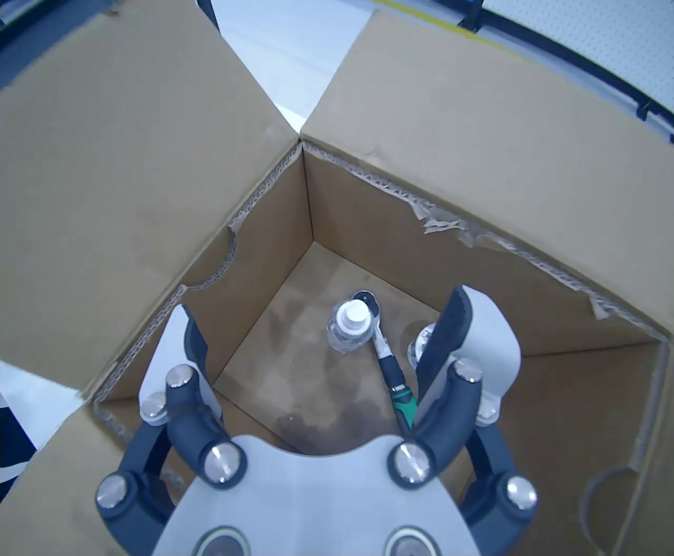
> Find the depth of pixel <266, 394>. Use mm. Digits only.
283
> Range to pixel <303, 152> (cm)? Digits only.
19
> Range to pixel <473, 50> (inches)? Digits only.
6
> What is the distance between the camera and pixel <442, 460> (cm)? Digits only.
6
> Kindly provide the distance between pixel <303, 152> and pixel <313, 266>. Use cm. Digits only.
15
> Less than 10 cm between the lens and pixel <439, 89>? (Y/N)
N
